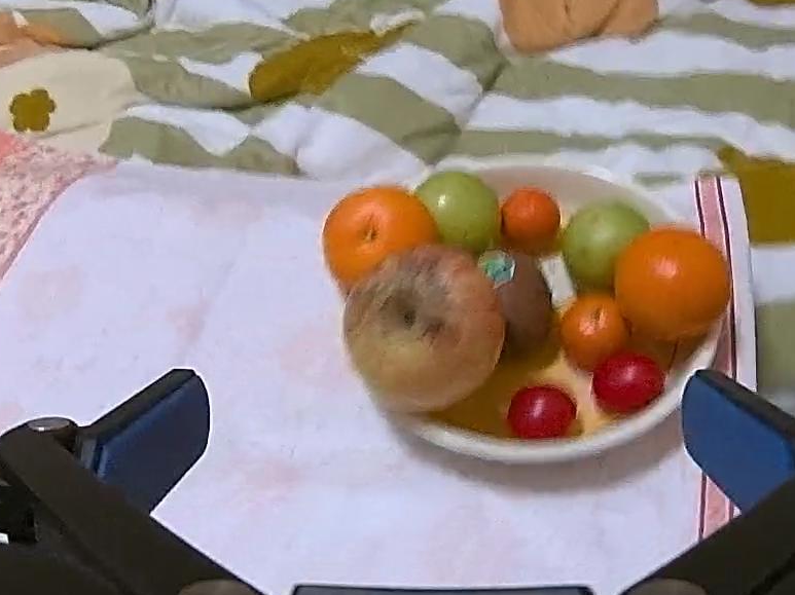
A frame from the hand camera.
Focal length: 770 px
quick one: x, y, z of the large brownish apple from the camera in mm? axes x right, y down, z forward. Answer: (-7, 54, 320)
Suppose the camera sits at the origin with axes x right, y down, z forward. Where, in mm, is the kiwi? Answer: (42, 50, 381)
